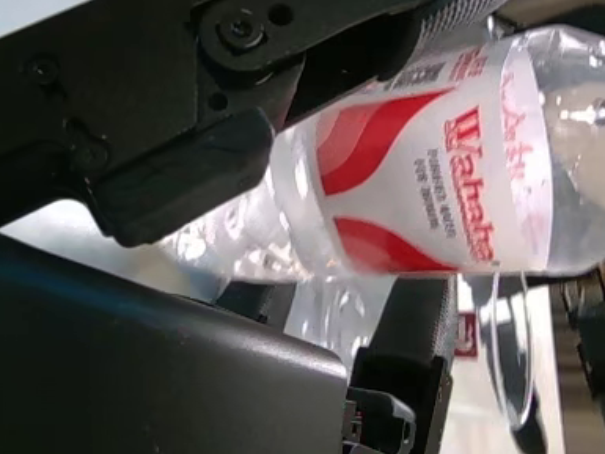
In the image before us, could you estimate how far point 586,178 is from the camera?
13.6 cm

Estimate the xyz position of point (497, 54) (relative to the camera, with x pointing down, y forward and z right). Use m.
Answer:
(-0.040, 0.141, 0.045)

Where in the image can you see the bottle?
(495,183)

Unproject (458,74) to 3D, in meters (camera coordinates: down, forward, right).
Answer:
(-0.036, 0.142, 0.036)

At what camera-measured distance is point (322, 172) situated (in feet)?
0.51

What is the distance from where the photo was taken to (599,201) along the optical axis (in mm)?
138

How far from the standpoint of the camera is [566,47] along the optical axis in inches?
5.53

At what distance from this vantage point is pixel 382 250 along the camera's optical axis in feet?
0.53

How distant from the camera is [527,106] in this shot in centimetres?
13.6

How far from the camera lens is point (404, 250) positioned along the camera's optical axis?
0.524 ft

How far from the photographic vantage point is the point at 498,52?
0.14 m
